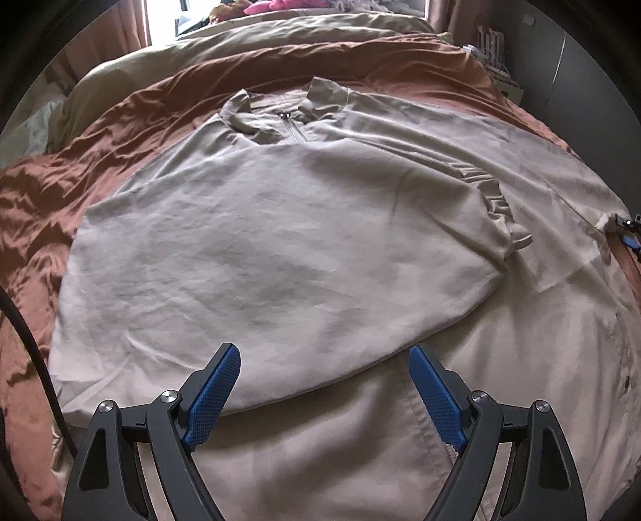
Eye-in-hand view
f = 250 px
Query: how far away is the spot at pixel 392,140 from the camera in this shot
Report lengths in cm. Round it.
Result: 24 cm
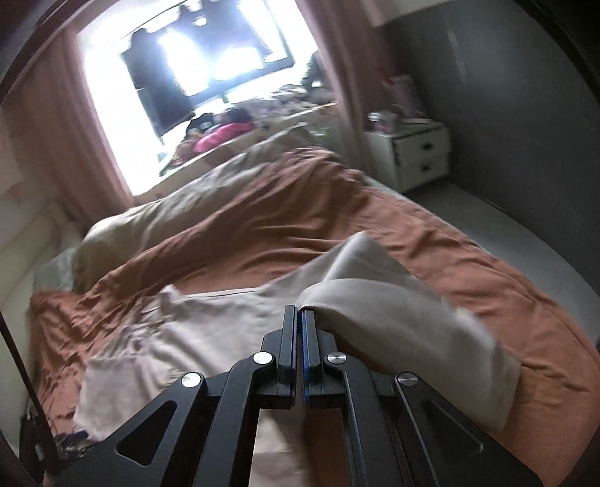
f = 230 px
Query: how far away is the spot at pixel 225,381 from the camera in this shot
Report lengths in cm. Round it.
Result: 7 cm
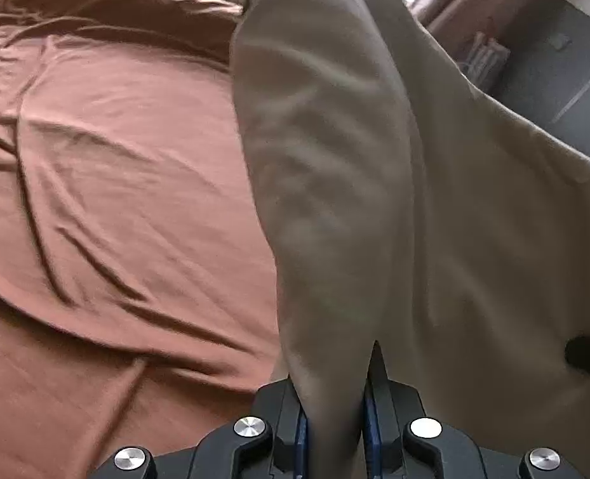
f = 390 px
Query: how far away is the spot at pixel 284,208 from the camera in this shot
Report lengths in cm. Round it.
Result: 10 cm
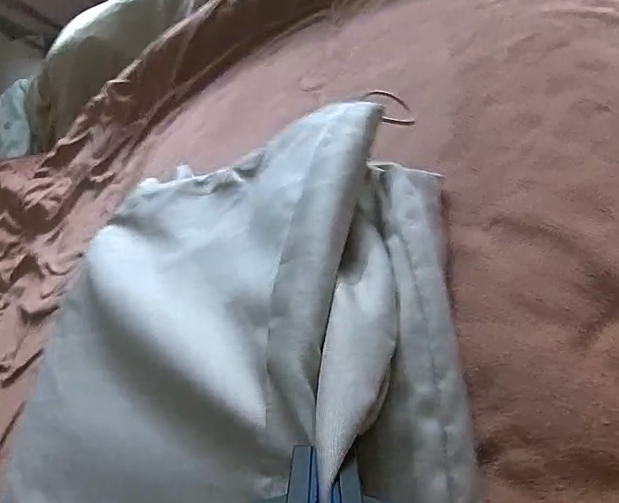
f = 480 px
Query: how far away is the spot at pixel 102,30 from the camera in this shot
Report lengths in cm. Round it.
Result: 105 cm
